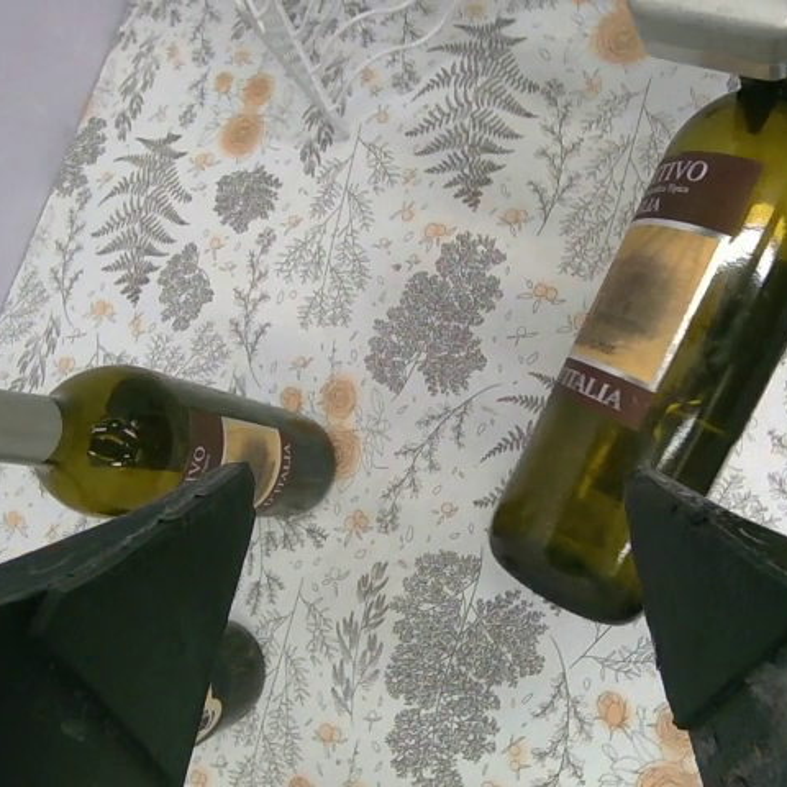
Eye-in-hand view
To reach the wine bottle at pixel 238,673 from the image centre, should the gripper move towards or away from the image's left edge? Towards.
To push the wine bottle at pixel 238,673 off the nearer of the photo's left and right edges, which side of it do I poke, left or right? Right.
